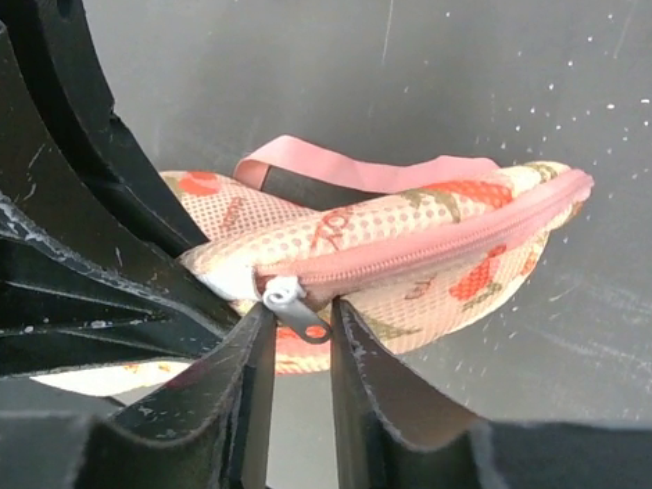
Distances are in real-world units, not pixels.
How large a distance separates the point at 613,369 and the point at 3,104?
0.931 ft

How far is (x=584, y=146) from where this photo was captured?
0.282 m

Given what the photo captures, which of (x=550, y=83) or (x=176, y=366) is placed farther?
(x=550, y=83)

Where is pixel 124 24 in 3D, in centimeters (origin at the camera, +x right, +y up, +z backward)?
(-14.4, 15.8, -38.2)

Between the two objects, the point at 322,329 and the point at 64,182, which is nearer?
the point at 64,182

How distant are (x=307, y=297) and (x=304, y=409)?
210mm

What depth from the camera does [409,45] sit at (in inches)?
12.37

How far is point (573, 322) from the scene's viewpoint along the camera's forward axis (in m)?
0.279

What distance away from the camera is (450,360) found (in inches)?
11.74

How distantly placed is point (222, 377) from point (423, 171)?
23.6 centimetres

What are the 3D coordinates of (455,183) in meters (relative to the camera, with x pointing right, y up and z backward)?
(0.034, 0.016, -0.142)

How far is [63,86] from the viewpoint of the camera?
0.336 feet

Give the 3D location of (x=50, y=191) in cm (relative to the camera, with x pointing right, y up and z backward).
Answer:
(-5.1, 1.0, -10.0)

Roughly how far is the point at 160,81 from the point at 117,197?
27.3 cm

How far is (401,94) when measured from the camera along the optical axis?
1.031 ft

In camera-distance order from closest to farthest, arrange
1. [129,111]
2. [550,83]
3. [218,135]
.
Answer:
[550,83]
[218,135]
[129,111]

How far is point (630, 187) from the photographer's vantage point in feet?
0.899

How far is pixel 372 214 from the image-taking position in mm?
133

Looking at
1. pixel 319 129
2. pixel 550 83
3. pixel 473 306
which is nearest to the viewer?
pixel 473 306

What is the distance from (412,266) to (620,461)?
0.098 m

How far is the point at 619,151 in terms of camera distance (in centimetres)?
27.6

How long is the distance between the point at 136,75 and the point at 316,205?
0.544 feet

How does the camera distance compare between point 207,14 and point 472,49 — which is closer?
point 472,49
